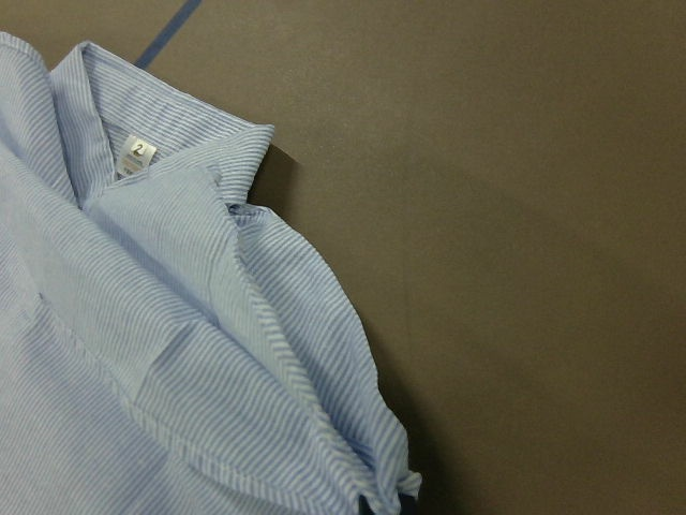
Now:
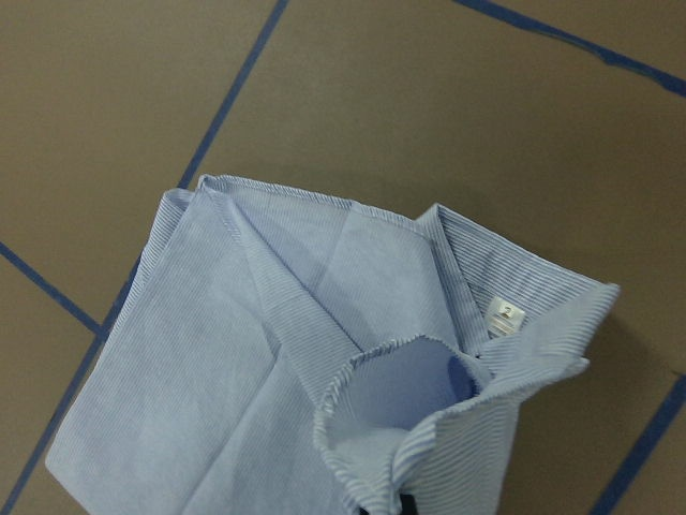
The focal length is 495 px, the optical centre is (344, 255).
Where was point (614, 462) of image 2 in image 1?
out of view
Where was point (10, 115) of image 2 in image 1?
out of view
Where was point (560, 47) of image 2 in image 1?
out of view
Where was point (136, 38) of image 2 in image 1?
out of view
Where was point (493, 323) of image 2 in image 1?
moved
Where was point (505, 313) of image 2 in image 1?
moved
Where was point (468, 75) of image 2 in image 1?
out of view
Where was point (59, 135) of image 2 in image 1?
out of view
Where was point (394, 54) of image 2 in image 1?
out of view
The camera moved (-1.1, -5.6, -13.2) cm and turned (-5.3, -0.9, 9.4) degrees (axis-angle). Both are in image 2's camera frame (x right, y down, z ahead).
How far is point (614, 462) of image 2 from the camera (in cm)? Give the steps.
In image 1: out of view, so can't triangulate
Depth by eye ≈ 30.9 cm
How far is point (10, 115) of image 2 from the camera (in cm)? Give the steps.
In image 1: out of view, so can't triangulate
Depth by eye ≈ 50.6 cm
